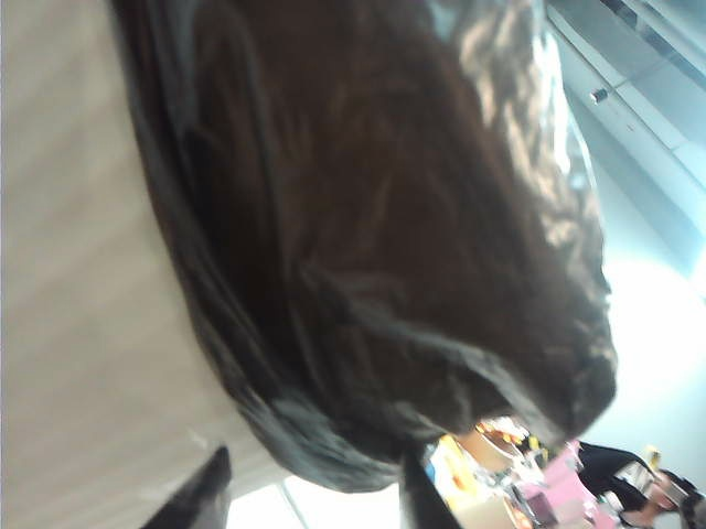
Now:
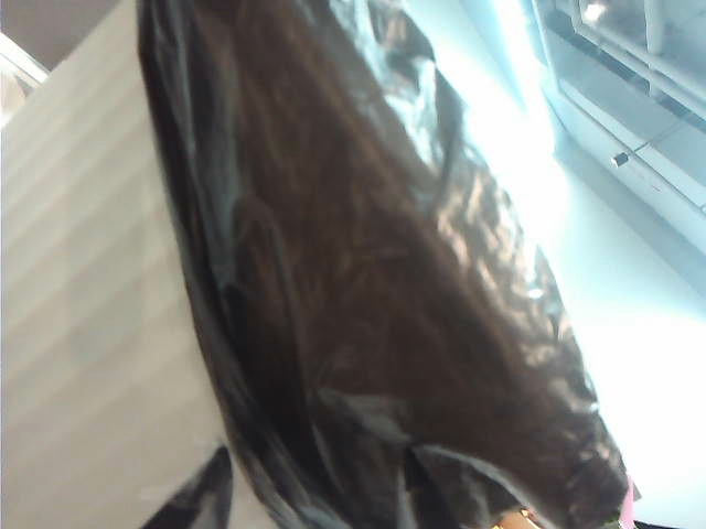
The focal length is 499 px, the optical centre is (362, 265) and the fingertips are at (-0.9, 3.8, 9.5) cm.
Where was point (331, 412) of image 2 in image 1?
[313, 296]
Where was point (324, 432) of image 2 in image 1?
[304, 318]
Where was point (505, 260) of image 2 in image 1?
[536, 112]
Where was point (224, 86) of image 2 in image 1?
out of view
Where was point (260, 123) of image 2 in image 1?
out of view
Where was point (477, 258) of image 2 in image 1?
[504, 103]
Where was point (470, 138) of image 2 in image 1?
out of view
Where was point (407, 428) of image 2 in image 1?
[403, 313]
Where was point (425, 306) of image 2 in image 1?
[435, 162]
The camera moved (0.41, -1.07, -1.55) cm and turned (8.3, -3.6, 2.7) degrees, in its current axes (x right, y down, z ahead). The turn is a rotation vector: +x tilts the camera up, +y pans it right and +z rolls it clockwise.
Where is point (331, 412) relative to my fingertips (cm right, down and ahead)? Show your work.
Same point in image 1: (313, 296)
Lens distortion: small
With the camera's turn undone = (313, 296) rotated by (-8.3, 3.6, -2.7) degrees = (347, 371)
Parallax in y = 371 - 412 = -41 px
Pixels from centre = 371 - 265 = 106 px
Depth = (focal length · move down - pixels from centre · move ahead) / parallax = (499 · (-1.07) - 106 · (-1.55)) / (-41) = (-533.93 - (-164.3)) / (-41) = -369.63 / (-41) = 9.0 cm
Right of the camera = (x - centre x) · depth / focal length = (331 - 362) · 9.0 / 499 = -0.6 cm
Down from the camera = (y - centre y) · depth / focal length = (412 - 265) · 9.0 / 499 = 2.7 cm
Offset = (right, down, depth) - fingertips = (-0.6, 2.7, 9.0) - (-0.9, 3.8, 9.5) = (0.3, -1.1, -0.5) cm
Between the fingers? maybe
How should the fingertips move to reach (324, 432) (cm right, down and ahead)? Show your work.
Same point in image 1: (304, 318)
Lens distortion: small
With the camera's turn undone = (304, 318) rotated by (-8.3, 3.6, -2.7) degrees = (339, 394)
Parallax in y = 394 - 432 = -38 px
Pixels from centre = 394 - 265 = 129 px
Depth = (focal length · move down - pixels from centre · move ahead) / parallax = (499 · (-1.07) - 129 · (-1.55)) / (-38) = (-533.93 - (-199.95)) / (-38) = -333.98 / (-38) = 8.8 cm
Right of the camera = (x - centre x) · depth / focal length = (324 - 362) · 8.8 / 499 = -0.7 cm
Down from the camera = (y - centre y) · depth / focal length = (432 - 265) · 8.8 / 499 = 2.9 cm
Offset = (right, down, depth) - fingertips = (-0.7, 2.9, 8.8) - (-0.9, 3.8, 9.5) = (0.2, -0.9, -0.7) cm
Between the fingers? maybe
